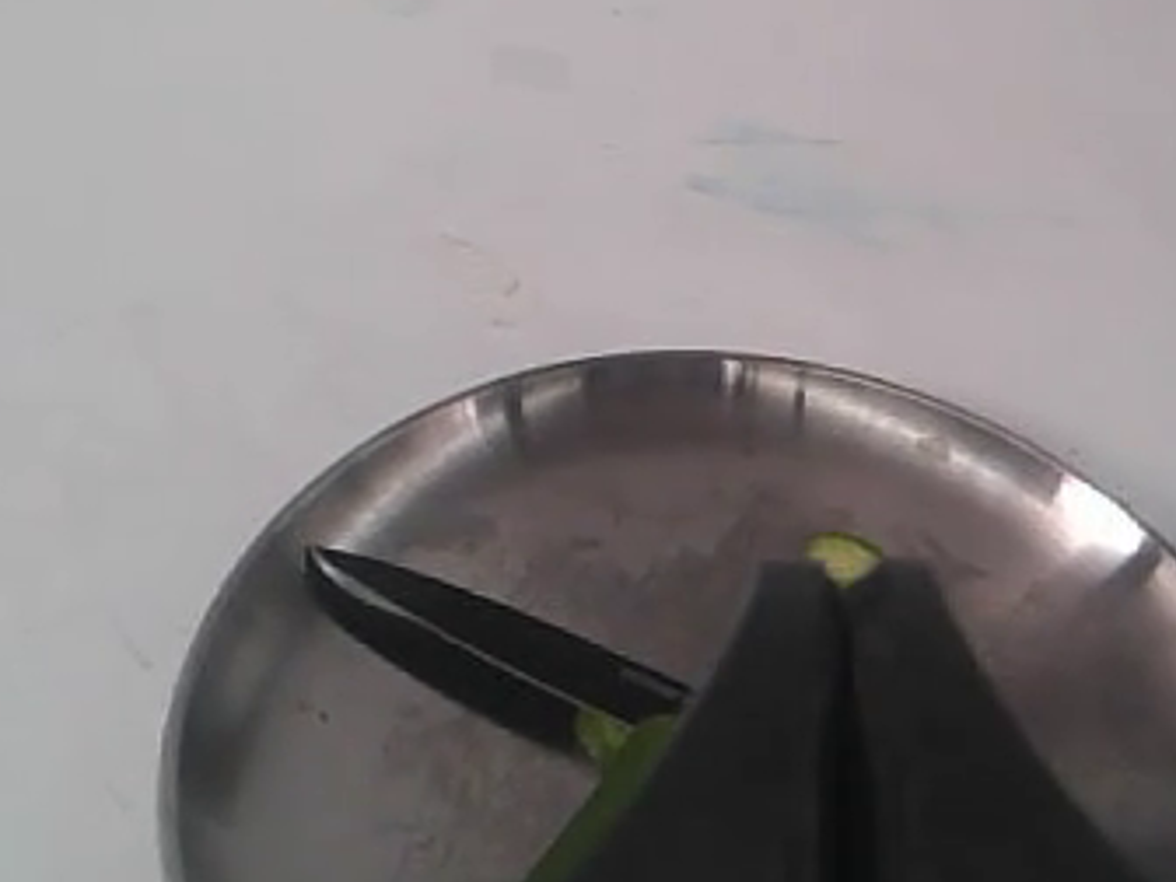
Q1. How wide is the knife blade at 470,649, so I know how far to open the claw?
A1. 0.9 in

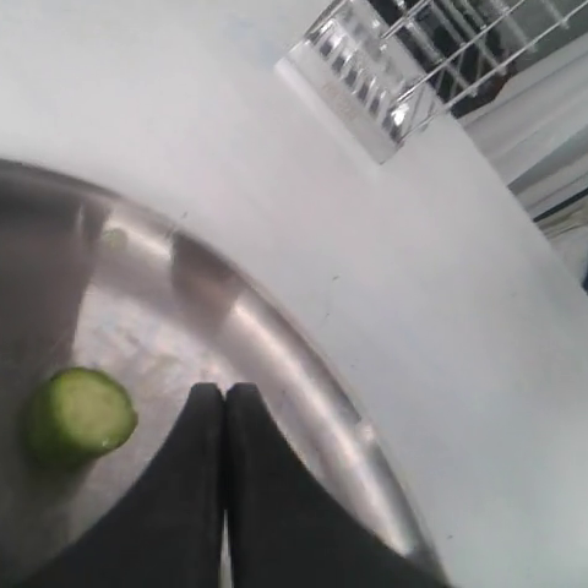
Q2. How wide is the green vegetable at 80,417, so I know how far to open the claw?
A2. 1.1 in

